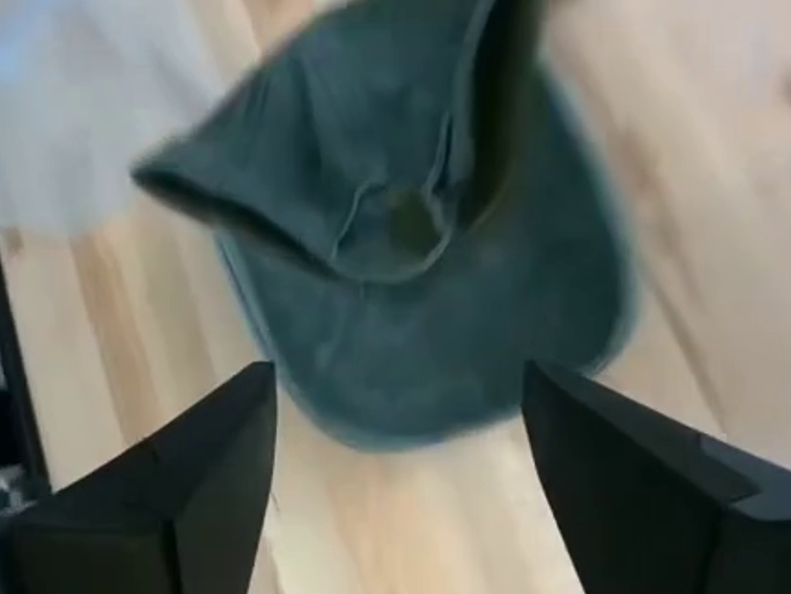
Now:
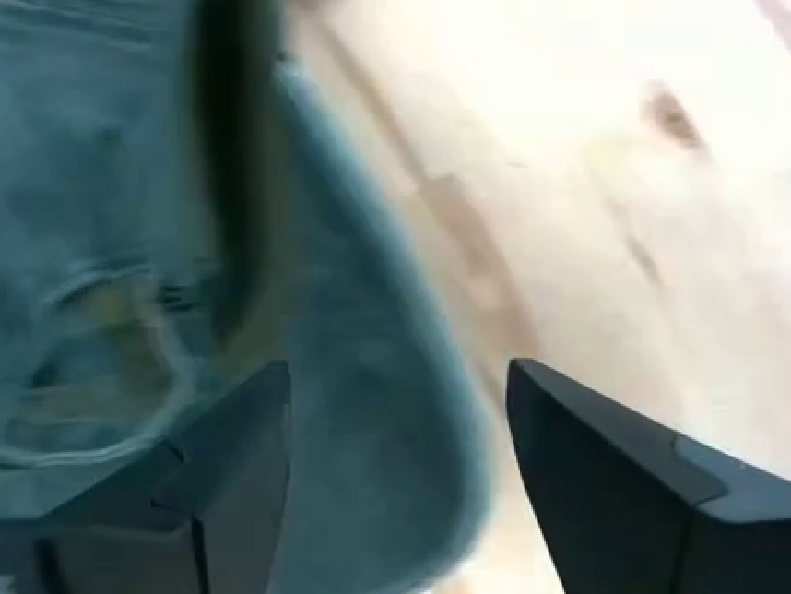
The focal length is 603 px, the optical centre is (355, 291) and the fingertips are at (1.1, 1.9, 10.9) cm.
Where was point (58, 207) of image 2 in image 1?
[370, 137]
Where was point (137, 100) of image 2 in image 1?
[433, 70]
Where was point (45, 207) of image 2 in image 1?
[363, 137]
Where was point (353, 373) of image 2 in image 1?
[554, 244]
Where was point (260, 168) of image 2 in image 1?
[508, 112]
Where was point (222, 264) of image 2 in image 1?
[471, 176]
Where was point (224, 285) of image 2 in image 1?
[469, 189]
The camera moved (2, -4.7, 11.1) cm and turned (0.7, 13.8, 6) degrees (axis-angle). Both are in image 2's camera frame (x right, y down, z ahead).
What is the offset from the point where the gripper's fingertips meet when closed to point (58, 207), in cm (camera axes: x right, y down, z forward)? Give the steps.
Match in image 1: (370, 137)
Lens distortion: small
With the camera's turn undone = (370, 137) rotated by (-0.7, -13.8, -6) degrees = (207, 148)
Shift in x = 207 - 58 = 149 px
Pixels from centre = 207 - 355 = -148 px
Depth = (focal length * move right - pixels from centre * move ahead) / shift = (603 * 2 - (-148) * 11.1) / 149 = (1206 - (-1642.8)) / 149 = 2848.8 / 149 = 19.1 cm
Right of the camera = (x - centre x) * depth / focal length = (58 - 355) * 19.1 / 603 = -9.4 cm
Down from the camera = (y - centre y) * depth / focal length = (207 - 291) * 19.1 / 603 = -2.7 cm
Offset = (right, down, depth) - fingertips = (-9.4, -2.7, 19.1) - (1.1, 1.9, 10.9) = (-10.5, -4.6, 8.2) cm
If I closed now, would that point be between the fingertips? no
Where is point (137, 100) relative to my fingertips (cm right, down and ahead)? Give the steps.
Match in image 1: (433, 70)
Lens distortion: small
With the camera's turn undone = (433, 70) rotated by (-0.7, -13.8, -6) degrees = (264, 78)
Shift in x = 264 - 137 = 127 px
Pixels from centre = 264 - 355 = -91 px
Depth = (focal length * move right - pixels from centre * move ahead) / shift = (603 * 2 - (-91) * 11.1) / 127 = (1206 - (-1010.1)) / 127 = 2216.1 / 127 = 17.4 cm
Right of the camera = (x - centre x) * depth / focal length = (137 - 355) * 17.4 / 603 = -6.3 cm
Down from the camera = (y - centre y) * depth / focal length = (100 - 291) * 17.4 / 603 = -5.5 cm
Offset = (right, down, depth) - fingertips = (-6.3, -5.5, 17.4) - (1.1, 1.9, 10.9) = (-7.4, -7.4, 6.5) cm
If I closed now, would that point be between the fingertips? no
